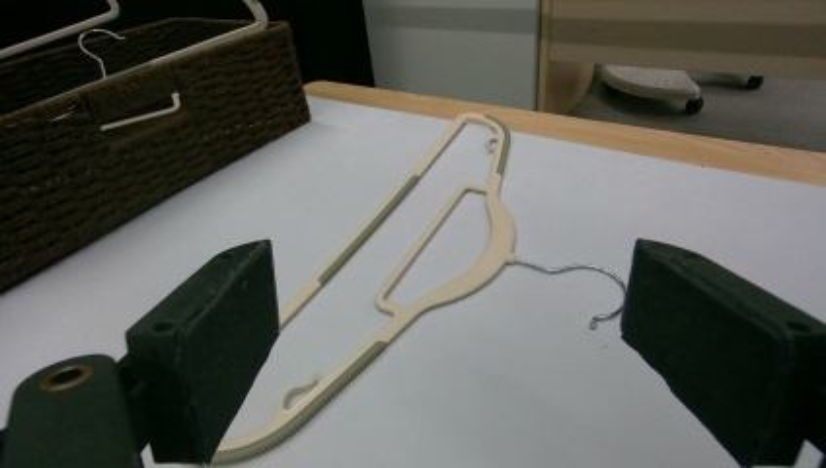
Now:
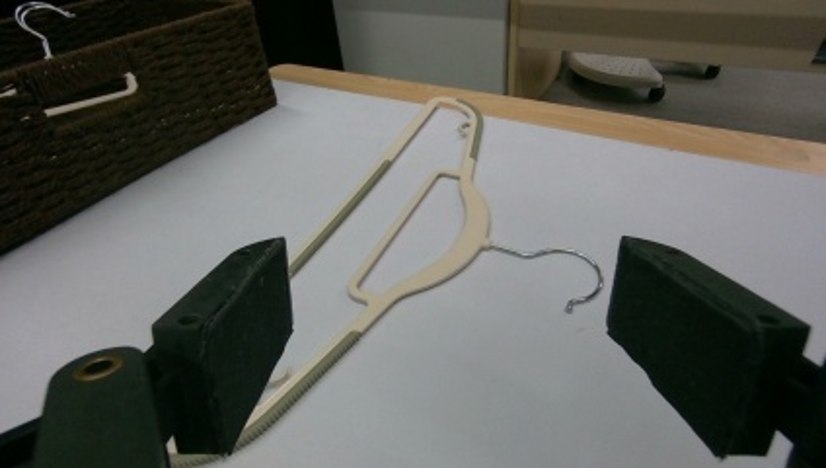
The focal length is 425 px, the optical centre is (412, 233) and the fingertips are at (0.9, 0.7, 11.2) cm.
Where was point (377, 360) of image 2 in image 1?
[402, 371]
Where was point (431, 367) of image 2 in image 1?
[454, 379]
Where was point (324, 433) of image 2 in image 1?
[349, 439]
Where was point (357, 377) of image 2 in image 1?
[382, 386]
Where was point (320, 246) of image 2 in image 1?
[348, 259]
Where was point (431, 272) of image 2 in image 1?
[456, 285]
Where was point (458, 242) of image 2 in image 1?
[484, 257]
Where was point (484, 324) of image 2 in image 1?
[507, 338]
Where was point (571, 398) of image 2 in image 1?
[595, 415]
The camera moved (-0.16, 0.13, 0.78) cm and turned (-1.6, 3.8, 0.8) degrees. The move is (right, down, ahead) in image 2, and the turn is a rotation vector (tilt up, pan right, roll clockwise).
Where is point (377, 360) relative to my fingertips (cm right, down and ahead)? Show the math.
In image 1: (402, 371)
Lens distortion: small
Without the rotation = (402, 371) rotated by (1.6, -3.8, -0.8) degrees = (376, 359)
Parallax in x = 376 - 377 = -1 px, too small to triangulate
Depth ≈ 24.0 cm
Right of the camera = (x - centre x) · depth / focal length = (377 - 412) · 24.0 / 425 = -2.0 cm
Down from the camera = (y - centre y) · depth / focal length = (360 - 233) · 24.0 / 425 = 7.2 cm
From the fingertips = (right, down, depth) - fingertips = (-2.0, 7.2, 24.0) - (0.9, 0.7, 11.2) = (-2.9, 6.5, 12.8) cm
Between the fingers? no
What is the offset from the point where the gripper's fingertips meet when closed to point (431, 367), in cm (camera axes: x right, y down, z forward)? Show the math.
In image 1: (454, 379)
Lens distortion: small
Without the rotation = (454, 379) rotated by (1.6, -3.8, -0.8) degrees = (427, 365)
Parallax in x = 427 - 431 = -4 px, too small to triangulate
Depth ≈ 23.3 cm
Right of the camera = (x - centre x) · depth / focal length = (431 - 412) · 23.3 / 425 = 1.0 cm
Down from the camera = (y - centre y) · depth / focal length = (367 - 233) · 23.3 / 425 = 7.3 cm
From the fingertips = (right, down, depth) - fingertips = (1.0, 7.3, 23.3) - (0.9, 0.7, 11.2) = (0.1, 6.6, 12.1) cm
Between the fingers? no
